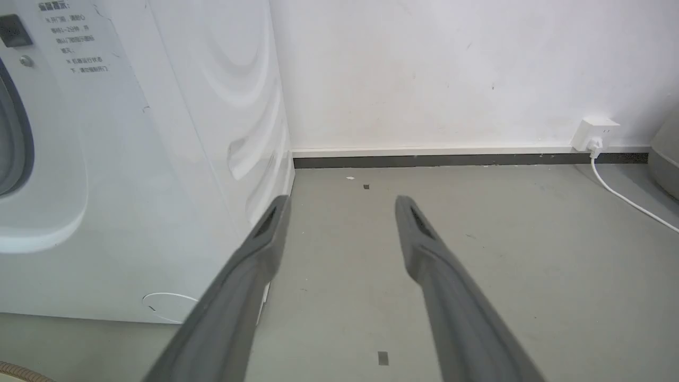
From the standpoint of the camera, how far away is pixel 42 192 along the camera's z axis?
285 mm

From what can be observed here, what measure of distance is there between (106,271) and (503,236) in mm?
759

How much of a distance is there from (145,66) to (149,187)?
0.368 ft

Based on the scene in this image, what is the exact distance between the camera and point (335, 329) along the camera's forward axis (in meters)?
0.47

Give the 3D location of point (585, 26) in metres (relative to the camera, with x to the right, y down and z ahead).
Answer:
(0.597, -0.390, 0.593)

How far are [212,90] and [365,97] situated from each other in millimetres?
476

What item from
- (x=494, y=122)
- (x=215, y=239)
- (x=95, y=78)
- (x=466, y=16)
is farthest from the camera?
(x=494, y=122)

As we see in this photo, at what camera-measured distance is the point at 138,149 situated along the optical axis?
0.730 ft

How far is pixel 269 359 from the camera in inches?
17.12

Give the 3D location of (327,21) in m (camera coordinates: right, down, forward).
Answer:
(-0.023, -0.386, 0.601)

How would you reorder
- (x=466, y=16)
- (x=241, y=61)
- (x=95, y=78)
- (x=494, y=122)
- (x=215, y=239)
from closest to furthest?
1. (x=95, y=78)
2. (x=215, y=239)
3. (x=241, y=61)
4. (x=466, y=16)
5. (x=494, y=122)

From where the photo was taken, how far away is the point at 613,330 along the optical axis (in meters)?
0.44

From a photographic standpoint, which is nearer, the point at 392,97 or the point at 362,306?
the point at 362,306

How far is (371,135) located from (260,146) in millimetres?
379

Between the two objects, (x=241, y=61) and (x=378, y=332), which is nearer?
(x=241, y=61)

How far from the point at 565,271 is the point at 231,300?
0.71 m

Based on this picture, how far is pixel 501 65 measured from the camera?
0.65 metres

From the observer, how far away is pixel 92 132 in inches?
8.38

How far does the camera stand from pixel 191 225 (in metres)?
0.28

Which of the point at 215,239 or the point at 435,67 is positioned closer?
the point at 215,239

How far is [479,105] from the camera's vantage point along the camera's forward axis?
0.71 metres

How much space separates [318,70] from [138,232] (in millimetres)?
544

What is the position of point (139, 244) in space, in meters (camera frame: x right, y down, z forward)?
(-0.235, 0.067, 0.307)
